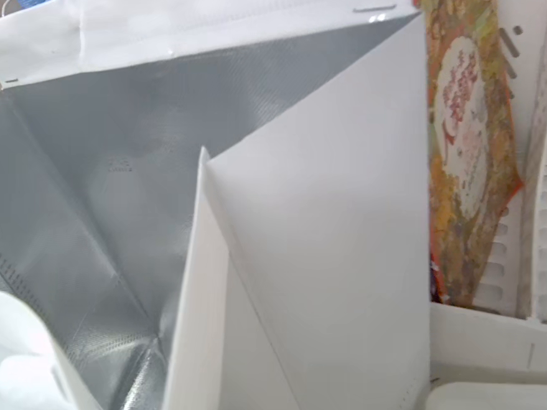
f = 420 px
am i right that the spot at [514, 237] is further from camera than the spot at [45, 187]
Yes.
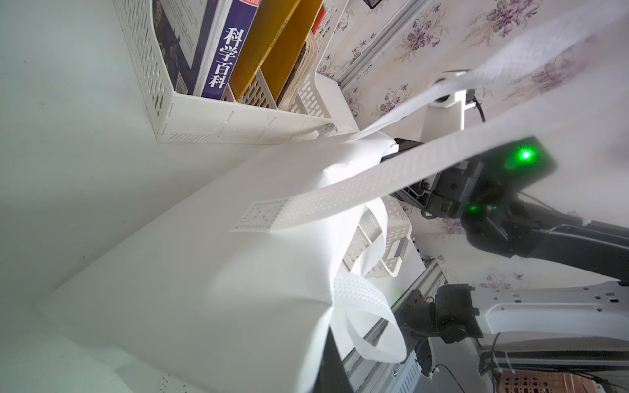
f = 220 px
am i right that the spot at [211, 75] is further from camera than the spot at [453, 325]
No.
